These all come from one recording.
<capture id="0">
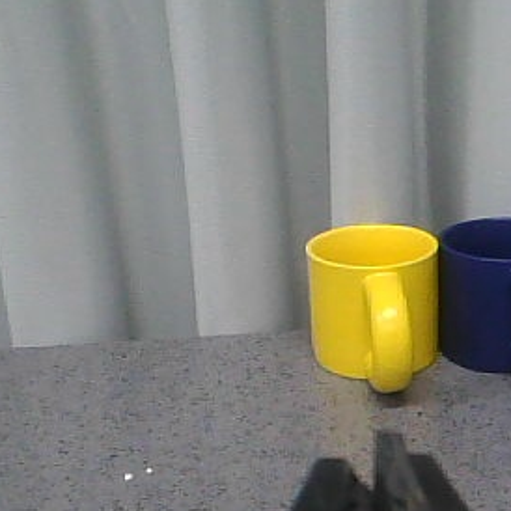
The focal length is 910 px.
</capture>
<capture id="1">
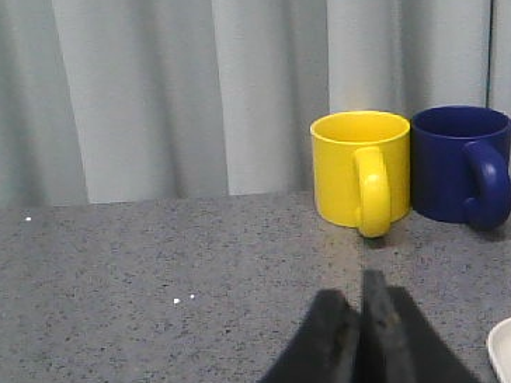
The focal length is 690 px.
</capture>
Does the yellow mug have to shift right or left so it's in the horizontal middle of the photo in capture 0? Left
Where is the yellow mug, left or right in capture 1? Right
